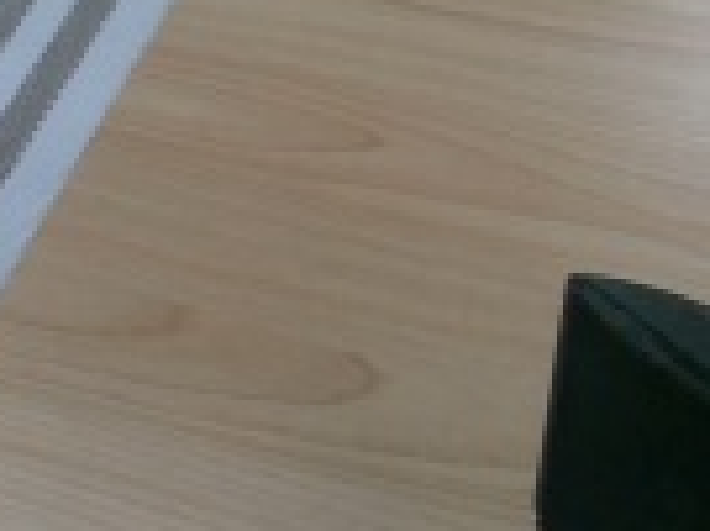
> Depth to the spot at pixel [533, 254], please. Use centimetres.
approximately 25.9 cm
> What's the distance from my viewpoint to the spot at pixel [475, 197]? Use centimetres.
approximately 26.8 cm
> Can you measure the spot at pixel [333, 386] to the spot at pixel [312, 118]? Use centimetres.
approximately 7.5 cm
> Can you estimate how far the spot at pixel [365, 212] is from the spot at pixel [234, 323]? Use centimetres.
approximately 4.1 cm
> What's the depth to the spot at pixel [518, 433]? Use centimetres.
approximately 23.2 cm
> depth from camera for the spot at pixel [333, 386]
Use centimetres.
approximately 23.6 cm
